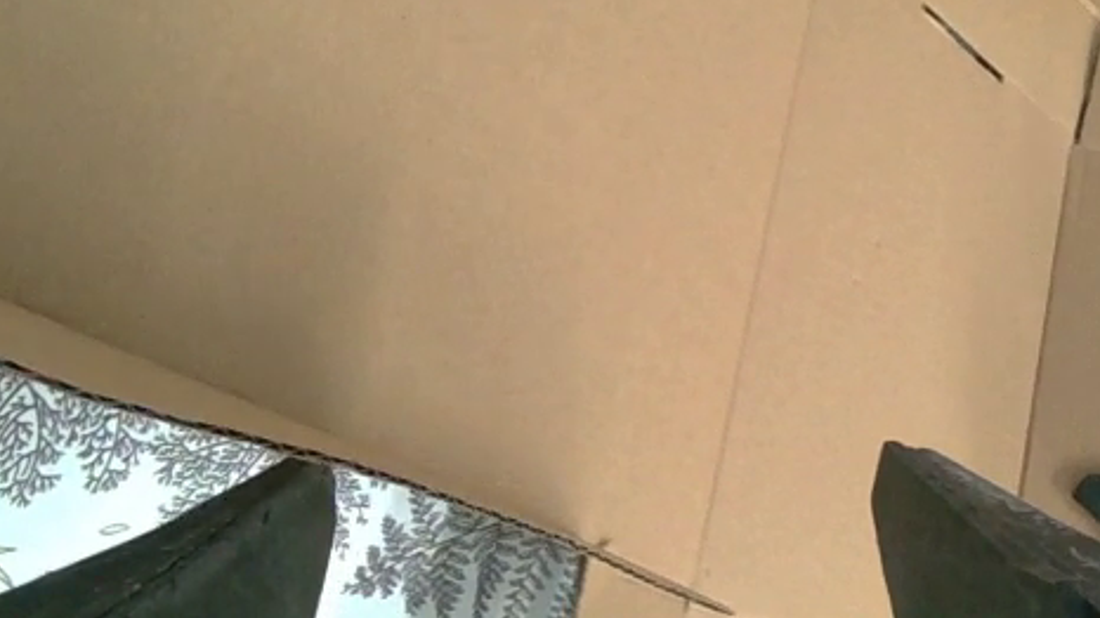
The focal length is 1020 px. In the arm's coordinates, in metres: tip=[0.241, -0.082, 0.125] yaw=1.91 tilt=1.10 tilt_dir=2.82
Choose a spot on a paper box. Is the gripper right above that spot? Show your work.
Paper box: pixel (355, 100)
Spot straight below the gripper: (246, 401)
Offset right in the picture ~ 0.030 m
Offset up in the picture ~ 0.065 m
Picture right, in the arm's axes = (cos(yaw), sin(yaw)) = (cos(1.91), sin(1.91)) = (-0.333, 0.943)
Picture up, in the arm's axes = (-sin(yaw), cos(yaw)) = (-0.943, -0.333)
Move = offset right * picture right + offset up * picture up = 0.030 * (-0.333, 0.943) + 0.065 * (-0.943, -0.333) = (-0.071, 0.007) m
Goal = tip + move = (0.241, -0.082) + (-0.071, 0.007) = (0.170, -0.075) m
Length of the move = sqrt((-0.071)**2 + 0.007**2) = 0.071 m
Lined up (within 0.02 m)? 0.071 >= 0.02, so no
